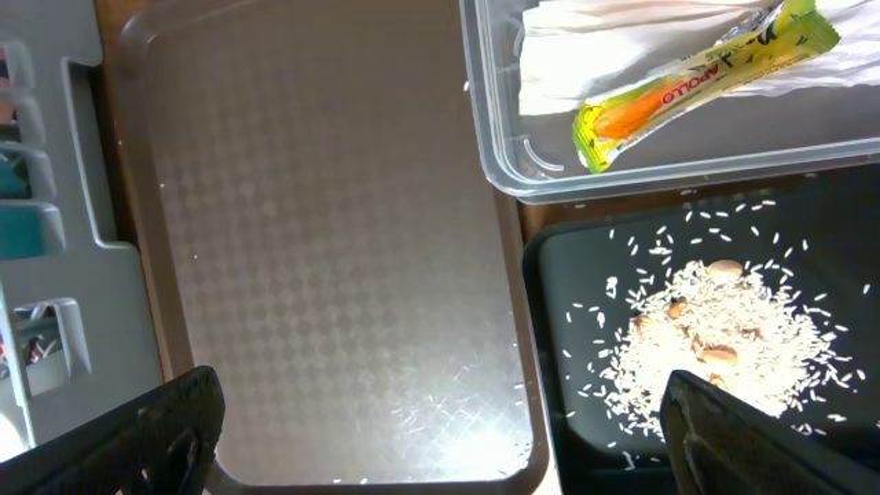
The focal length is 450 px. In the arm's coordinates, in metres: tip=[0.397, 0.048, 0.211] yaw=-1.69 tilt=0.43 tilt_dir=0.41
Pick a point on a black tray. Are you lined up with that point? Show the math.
Black tray: pixel (822, 212)
Going straight down, the gripper lands at: (508, 280)
Offset right in the image ≈ 0.180 m
Offset up in the image ≈ 0.047 m
Image right, in the arm's axes = (cos(yaw), sin(yaw)) = (cos(-1.69), sin(-1.69)) = (-0.119, -0.993)
Image up, in the arm's axes = (-sin(yaw), cos(yaw)) = (0.993, -0.119)
Move = offset right * image right + offset up * image up = 0.180 * (-0.119, -0.993) + 0.047 * (0.993, -0.119) = (0.025, -0.184) m
Goal = tip + move = (0.397, 0.048) + (0.025, -0.184) = (0.422, -0.136) m
Distance to move = sqrt(0.025^2 + (-0.184)^2) = 0.186 m
Lined up (within 0.02 m)? 0.186 >= 0.02, so no
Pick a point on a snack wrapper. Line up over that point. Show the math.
Snack wrapper: pixel (789, 35)
Going straight down, the gripper lands at: (508, 280)
Offset right in the image ≈ 0.143 m
Offset up in the image ≈ 0.136 m
Image right, in the arm's axes = (cos(yaw), sin(yaw)) = (cos(-1.69), sin(-1.69)) = (-0.119, -0.993)
Image up, in the arm's axes = (-sin(yaw), cos(yaw)) = (0.993, -0.119)
Move = offset right * image right + offset up * image up = 0.143 * (-0.119, -0.993) + 0.136 * (0.993, -0.119) = (0.118, -0.158) m
Goal = tip + move = (0.397, 0.048) + (0.118, -0.158) = (0.515, -0.110) m
Distance to move = sqrt(0.118^2 + (-0.158)^2) = 0.197 m
Lined up before the move (within 0.02 m)? 0.197 >= 0.02, so no
